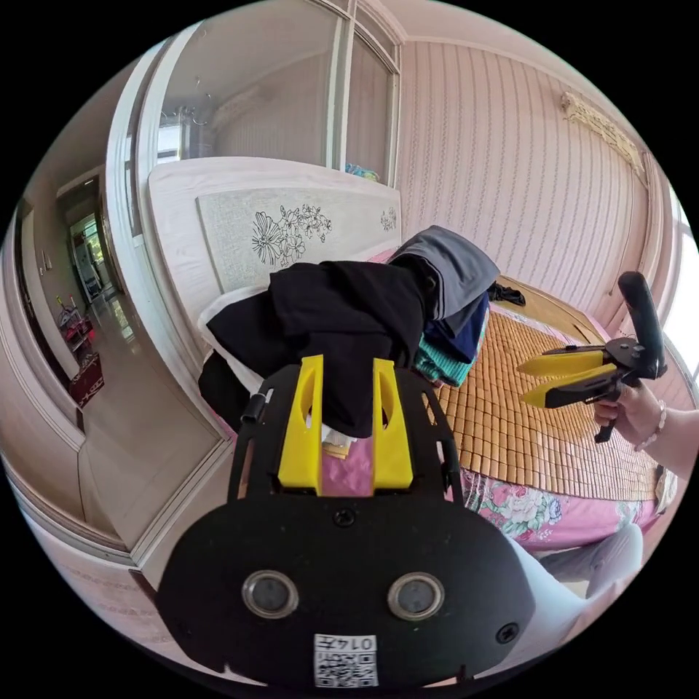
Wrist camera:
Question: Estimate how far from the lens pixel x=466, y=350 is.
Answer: 47.9 cm

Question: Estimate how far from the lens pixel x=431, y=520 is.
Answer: 4.4 cm

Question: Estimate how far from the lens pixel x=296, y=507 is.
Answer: 4.7 cm

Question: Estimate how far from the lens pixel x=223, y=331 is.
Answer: 21.1 cm

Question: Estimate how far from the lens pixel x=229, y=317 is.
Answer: 22.0 cm

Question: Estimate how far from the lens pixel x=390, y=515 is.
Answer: 4.6 cm

